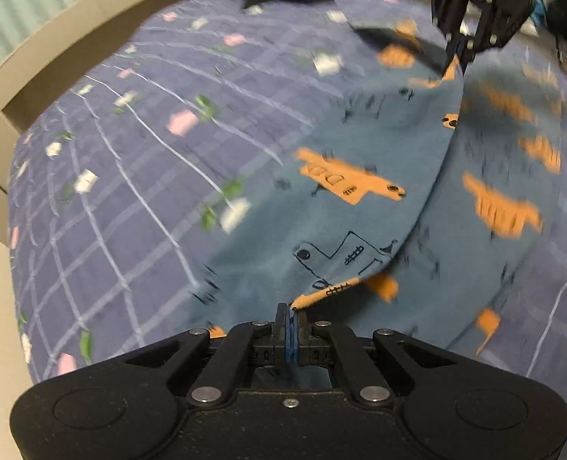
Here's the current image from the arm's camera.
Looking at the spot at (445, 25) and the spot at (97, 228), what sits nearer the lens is the spot at (445, 25).
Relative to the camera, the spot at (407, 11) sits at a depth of 47.9 centimeters.
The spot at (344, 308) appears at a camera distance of 20.1 centimeters.
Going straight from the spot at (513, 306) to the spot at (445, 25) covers 28.3 centimeters.
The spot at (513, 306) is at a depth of 17.6 centimeters.
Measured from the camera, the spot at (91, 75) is 70.5 centimeters away.
